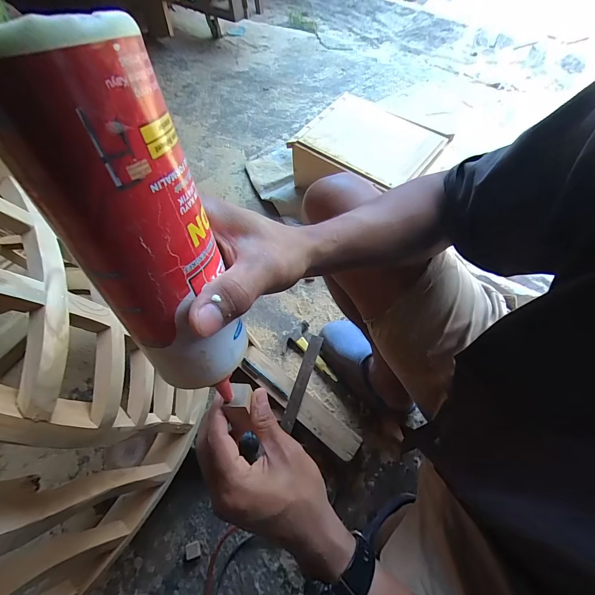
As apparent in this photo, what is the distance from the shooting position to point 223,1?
1.392 meters

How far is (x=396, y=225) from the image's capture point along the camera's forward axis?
30.7 cm

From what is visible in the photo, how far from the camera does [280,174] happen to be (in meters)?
1.049

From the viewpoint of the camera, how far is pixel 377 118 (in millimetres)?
1005

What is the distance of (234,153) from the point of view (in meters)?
1.128

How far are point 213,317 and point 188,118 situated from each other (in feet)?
4.325

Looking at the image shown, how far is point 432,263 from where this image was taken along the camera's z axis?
1.361 feet

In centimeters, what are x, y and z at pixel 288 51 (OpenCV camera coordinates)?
(-4.2, -113.2, 144.8)

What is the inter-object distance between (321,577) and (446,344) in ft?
1.006

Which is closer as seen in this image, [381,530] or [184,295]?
[184,295]

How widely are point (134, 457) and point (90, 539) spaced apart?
0.602 ft

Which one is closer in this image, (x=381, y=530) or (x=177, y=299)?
(x=177, y=299)

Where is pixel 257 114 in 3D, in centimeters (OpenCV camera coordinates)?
(-15.6, -71.0, 122.6)

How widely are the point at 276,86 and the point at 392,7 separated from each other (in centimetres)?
116.3

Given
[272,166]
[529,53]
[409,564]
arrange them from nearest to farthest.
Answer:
[409,564]
[272,166]
[529,53]

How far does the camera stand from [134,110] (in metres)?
0.114

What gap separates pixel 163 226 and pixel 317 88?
4.659ft

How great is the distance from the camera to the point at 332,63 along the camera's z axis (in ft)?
4.466

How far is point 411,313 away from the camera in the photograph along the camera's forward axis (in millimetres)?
434

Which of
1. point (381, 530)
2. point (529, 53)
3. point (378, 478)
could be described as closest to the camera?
point (381, 530)

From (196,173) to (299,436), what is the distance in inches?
35.25

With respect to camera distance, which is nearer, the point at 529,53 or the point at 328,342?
the point at 328,342

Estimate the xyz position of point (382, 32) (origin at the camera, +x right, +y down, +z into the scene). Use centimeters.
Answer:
(45.7, -143.0, 170.2)
